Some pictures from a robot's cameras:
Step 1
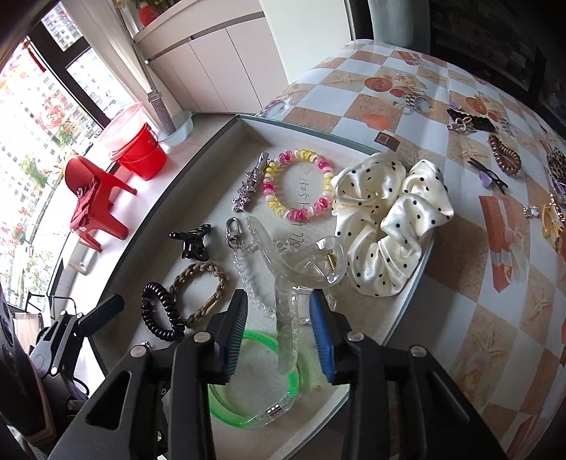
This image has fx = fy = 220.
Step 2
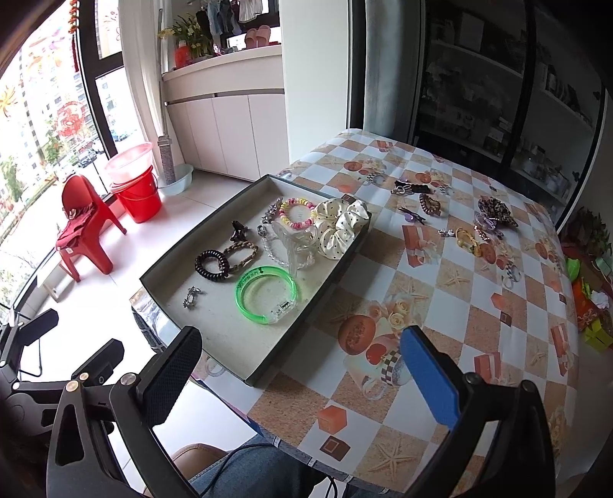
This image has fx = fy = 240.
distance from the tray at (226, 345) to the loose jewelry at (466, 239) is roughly 43 cm
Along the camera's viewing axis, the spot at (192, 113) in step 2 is 120 cm out.
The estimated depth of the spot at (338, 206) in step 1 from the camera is 14 cm.
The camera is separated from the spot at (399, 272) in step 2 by 32 cm.
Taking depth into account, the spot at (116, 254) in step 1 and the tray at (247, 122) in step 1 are 134 cm apart.
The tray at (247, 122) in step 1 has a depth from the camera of 20 cm.
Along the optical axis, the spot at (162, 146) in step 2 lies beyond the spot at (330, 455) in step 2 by 114 cm.
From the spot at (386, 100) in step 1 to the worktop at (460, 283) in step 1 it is 23 cm.
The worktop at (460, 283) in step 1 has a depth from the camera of 12 cm.
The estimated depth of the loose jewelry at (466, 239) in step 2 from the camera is 35 cm.
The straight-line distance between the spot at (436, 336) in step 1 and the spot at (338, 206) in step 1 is 12 cm.
